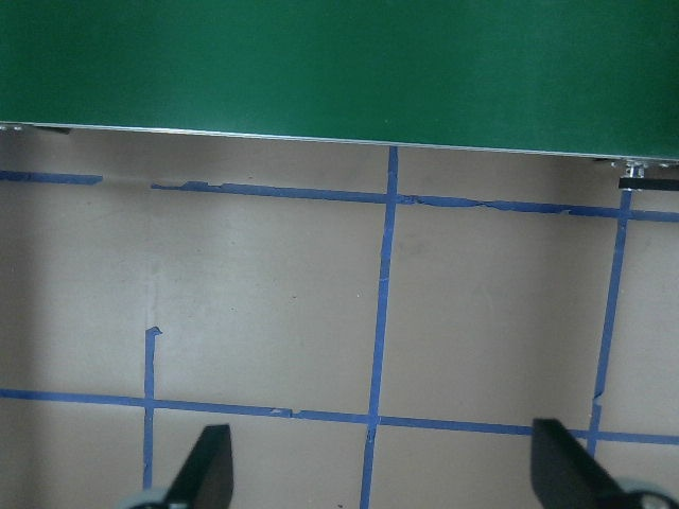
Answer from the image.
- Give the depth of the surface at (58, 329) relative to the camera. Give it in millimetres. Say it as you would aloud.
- five hundred thirty-two millimetres
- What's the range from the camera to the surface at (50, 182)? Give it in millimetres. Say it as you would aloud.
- five hundred thirteen millimetres
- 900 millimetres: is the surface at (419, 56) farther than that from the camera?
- no
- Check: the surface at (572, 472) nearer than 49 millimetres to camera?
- no
